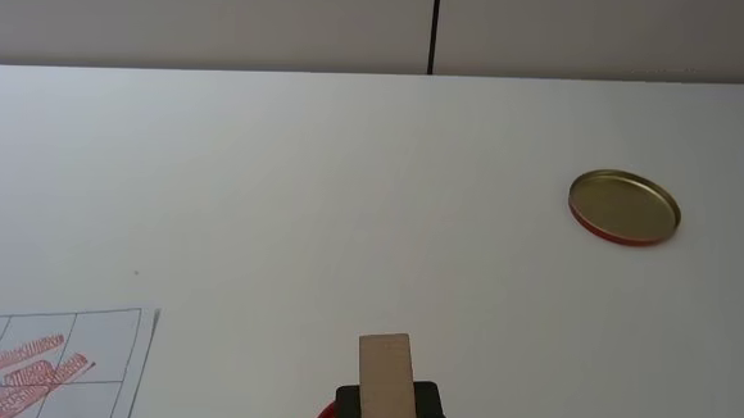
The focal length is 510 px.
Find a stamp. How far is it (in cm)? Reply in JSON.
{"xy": [386, 399], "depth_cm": 16.4}
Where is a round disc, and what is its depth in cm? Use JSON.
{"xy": [625, 207], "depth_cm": 32.2}
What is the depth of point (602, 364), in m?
0.251
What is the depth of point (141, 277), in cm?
28.0
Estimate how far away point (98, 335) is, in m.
0.256
